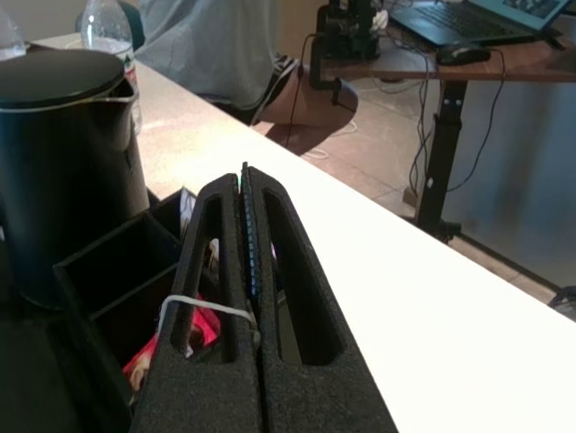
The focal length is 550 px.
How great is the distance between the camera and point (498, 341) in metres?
0.434

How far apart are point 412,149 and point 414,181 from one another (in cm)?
32.3

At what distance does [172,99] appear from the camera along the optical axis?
2.827ft

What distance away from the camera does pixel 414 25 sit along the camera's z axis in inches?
51.36

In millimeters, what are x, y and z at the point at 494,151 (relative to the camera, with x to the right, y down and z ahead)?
(598, -192, 1733)

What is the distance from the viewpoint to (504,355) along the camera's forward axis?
16.65 inches

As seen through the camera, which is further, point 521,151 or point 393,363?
point 521,151

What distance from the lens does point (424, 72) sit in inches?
44.84

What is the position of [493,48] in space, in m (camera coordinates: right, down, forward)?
(0.415, -0.345, 1.201)

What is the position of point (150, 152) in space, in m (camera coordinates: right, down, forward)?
(-0.182, -0.084, 0.706)

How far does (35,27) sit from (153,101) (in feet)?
4.781

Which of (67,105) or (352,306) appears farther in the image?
(352,306)

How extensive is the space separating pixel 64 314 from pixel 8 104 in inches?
7.13

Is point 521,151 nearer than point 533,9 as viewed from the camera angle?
No

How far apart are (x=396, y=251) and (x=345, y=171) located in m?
1.708

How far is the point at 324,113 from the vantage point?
148.1cm

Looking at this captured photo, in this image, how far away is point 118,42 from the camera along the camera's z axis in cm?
68.2

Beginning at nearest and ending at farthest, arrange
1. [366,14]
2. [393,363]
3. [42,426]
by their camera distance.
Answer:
[42,426] → [393,363] → [366,14]

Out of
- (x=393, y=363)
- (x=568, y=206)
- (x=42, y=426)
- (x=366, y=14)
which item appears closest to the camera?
(x=42, y=426)

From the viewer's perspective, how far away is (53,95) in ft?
1.161

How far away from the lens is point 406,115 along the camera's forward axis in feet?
8.552

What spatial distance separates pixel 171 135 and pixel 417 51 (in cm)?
67.6

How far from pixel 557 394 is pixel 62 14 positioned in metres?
2.128
